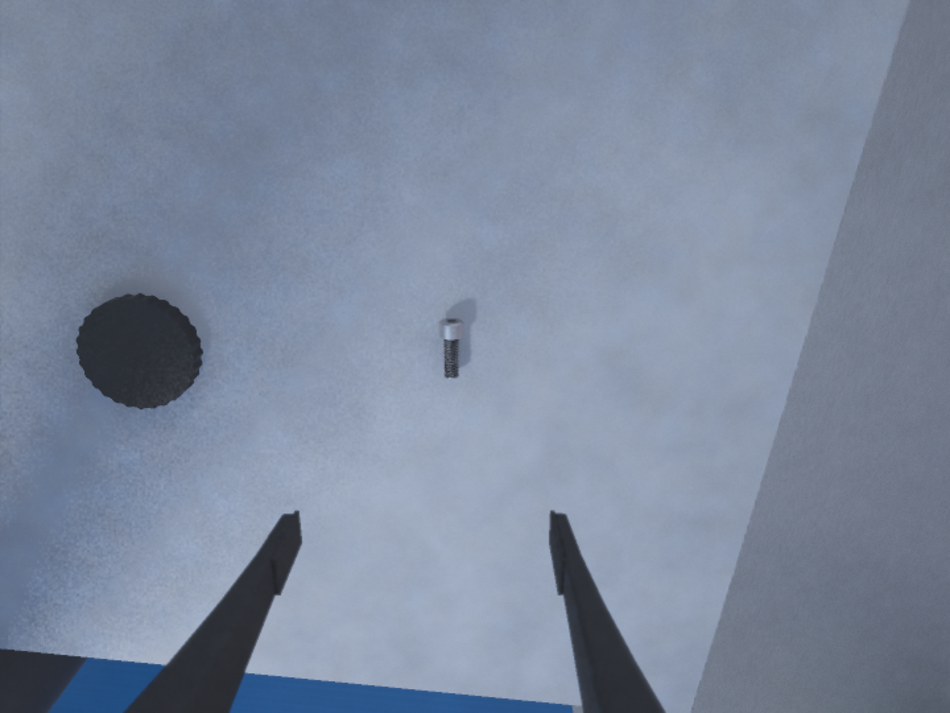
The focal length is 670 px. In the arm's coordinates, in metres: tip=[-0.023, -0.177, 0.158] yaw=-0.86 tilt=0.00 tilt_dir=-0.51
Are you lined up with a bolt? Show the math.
Bolt: pixel (451, 345)
Where the gripper would land: (454, 278)
Offset right in the image ≈ -0.003 m
Offset up in the image ≈ -0.032 m
Image right, in the arm's axes = (cos(yaw), sin(yaw)) = (cos(-0.86), sin(-0.86)) = (0.652, -0.758)
Image up, in the arm's axes = (-sin(yaw), cos(yaw)) = (0.758, 0.652)
Move = offset right × image right + offset up × image up = -0.003 × (0.652, -0.758) + (-0.032) × (0.758, 0.652) = (-0.026, -0.019) m
Target = tip + move = (-0.023, -0.177) + (-0.026, -0.019) = (-0.049, -0.196) m
Length of the move = √((-0.026)² + (-0.019)²) = 0.032 m
Lined up (within 0.02 m)? 0.032 ≥ 0.02, so no
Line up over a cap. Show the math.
Cap: pixel (139, 350)
Where the gripper would land: (454, 278)
Offset right in the image ≈ -0.158 m
Offset up in the image ≈ -0.034 m
Image right, in the arm's axes = (cos(yaw), sin(yaw)) = (cos(-0.86), sin(-0.86)) = (0.652, -0.758)
Image up, in the arm's axes = (-sin(yaw), cos(yaw)) = (0.758, 0.652)
Move = offset right × image right + offset up × image up = -0.158 × (0.652, -0.758) + (-0.034) × (0.758, 0.652) = (-0.129, 0.098) m
Target = tip + move = (-0.023, -0.177) + (-0.129, 0.098) = (-0.152, -0.079) m
Length of the move = √((-0.129)² + 0.098²) = 0.162 m
Lined up to begin with (within 0.02 m)? 0.162 ≥ 0.02, so no
